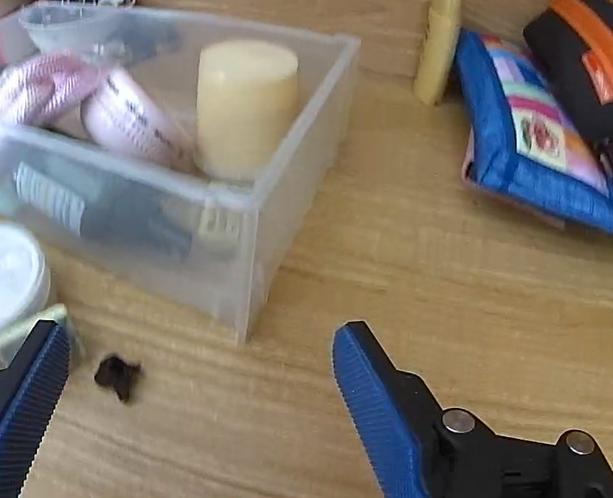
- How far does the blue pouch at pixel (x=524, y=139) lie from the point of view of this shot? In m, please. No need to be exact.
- approx. 0.23 meters
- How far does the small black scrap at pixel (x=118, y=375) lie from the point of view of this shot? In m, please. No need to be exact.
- approx. 0.16 meters
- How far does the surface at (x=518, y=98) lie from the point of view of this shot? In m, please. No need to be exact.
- approx. 0.25 meters
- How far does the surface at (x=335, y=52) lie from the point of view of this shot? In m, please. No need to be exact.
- approx. 0.25 meters
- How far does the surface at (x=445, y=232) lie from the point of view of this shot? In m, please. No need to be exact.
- approx. 0.26 meters
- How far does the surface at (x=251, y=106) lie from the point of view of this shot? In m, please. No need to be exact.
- approx. 0.22 meters
